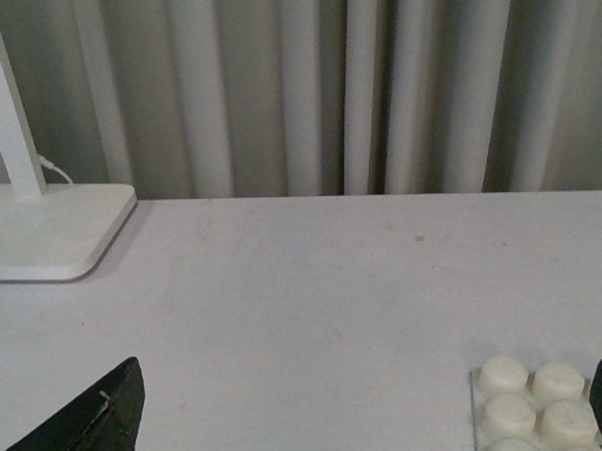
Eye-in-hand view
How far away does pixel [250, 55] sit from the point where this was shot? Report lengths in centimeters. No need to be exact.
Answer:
56 centimeters
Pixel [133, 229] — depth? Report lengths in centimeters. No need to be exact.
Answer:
52 centimeters
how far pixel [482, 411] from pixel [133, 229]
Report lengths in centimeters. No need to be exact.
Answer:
35 centimeters
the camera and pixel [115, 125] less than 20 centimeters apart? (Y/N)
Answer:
N
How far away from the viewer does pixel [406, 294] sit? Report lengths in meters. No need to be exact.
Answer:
0.42 meters
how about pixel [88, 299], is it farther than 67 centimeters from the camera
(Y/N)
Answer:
N
